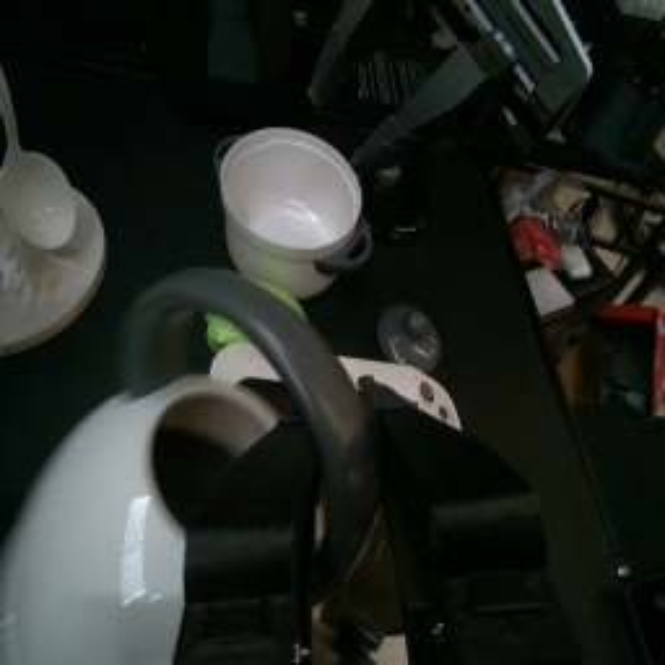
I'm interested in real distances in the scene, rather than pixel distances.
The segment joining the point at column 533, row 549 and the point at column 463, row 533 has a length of 1.3 cm.
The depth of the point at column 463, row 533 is 7.1 cm.
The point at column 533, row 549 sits 7.1 cm from the camera.
